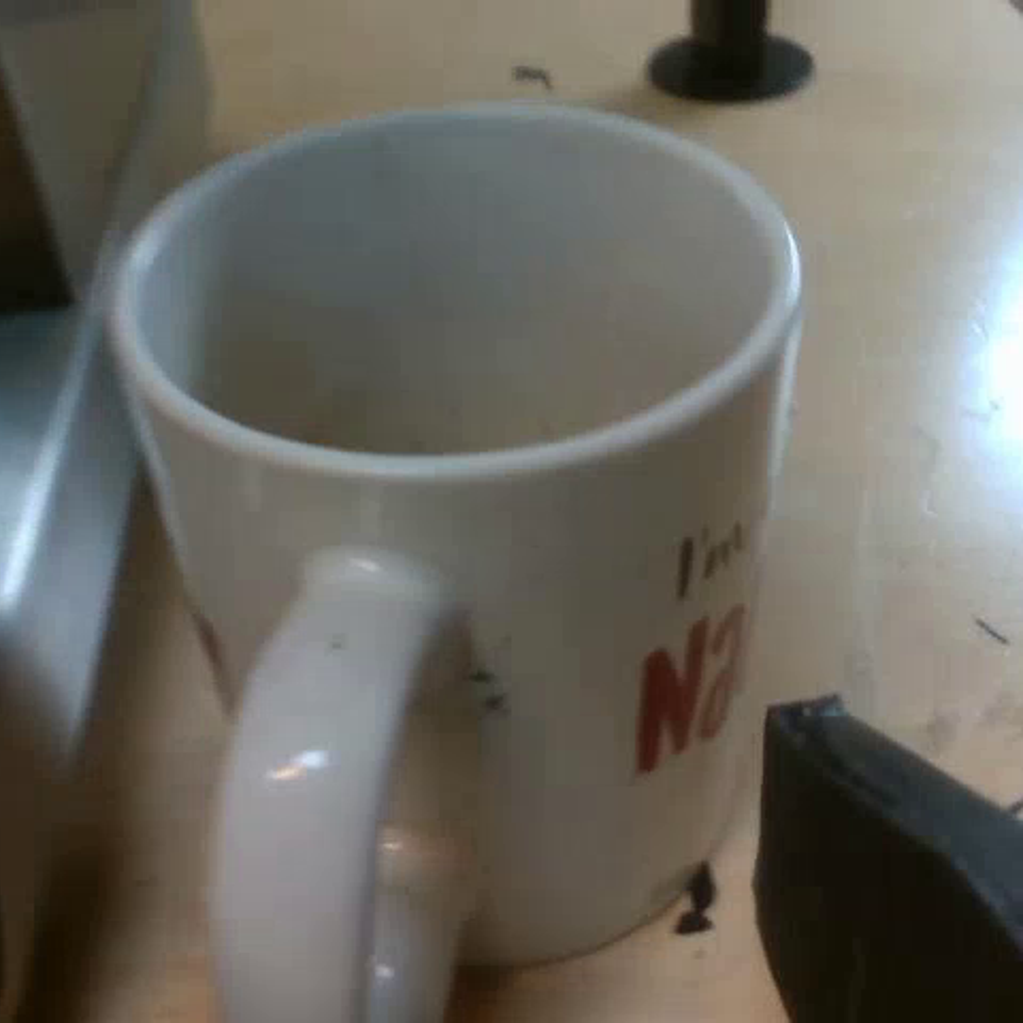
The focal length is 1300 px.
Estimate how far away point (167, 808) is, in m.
0.220
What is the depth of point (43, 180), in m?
0.233
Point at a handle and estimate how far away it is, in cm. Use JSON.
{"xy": [320, 810], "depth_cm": 12.1}
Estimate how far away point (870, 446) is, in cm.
27.5
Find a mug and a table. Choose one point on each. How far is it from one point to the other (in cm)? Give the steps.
Mug: pixel (512, 427), depth ≈ 21.2 cm
Table: pixel (917, 320), depth ≈ 30.8 cm
Difference across the image ≈ 11.1 cm
Depth difference = 30.8 − 21.2 = 9.6 cm
Total distance = √(difference across the image² + depth difference²) = √(11.1² + 9.6²) = 14.7 cm
